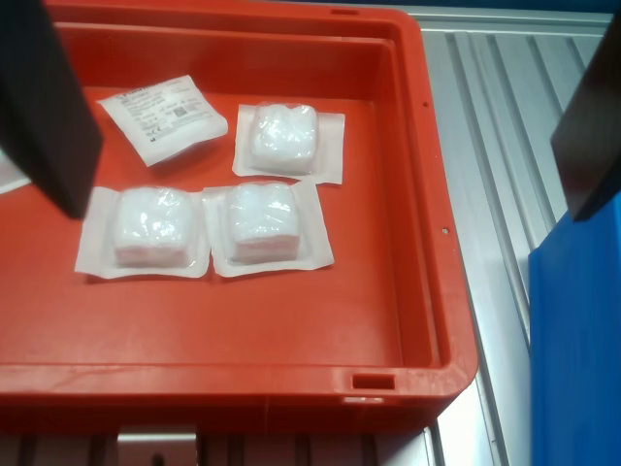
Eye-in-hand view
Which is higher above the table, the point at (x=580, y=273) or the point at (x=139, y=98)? The point at (x=580, y=273)
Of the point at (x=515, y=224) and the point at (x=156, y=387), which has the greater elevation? The point at (x=156, y=387)
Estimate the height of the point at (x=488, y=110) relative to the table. 0.000 m
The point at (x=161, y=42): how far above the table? 0.051 m
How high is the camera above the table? 0.366 m
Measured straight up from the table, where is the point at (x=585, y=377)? 0.065 m
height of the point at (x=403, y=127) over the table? 0.060 m
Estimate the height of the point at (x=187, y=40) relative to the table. 0.055 m
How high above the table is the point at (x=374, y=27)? 0.072 m
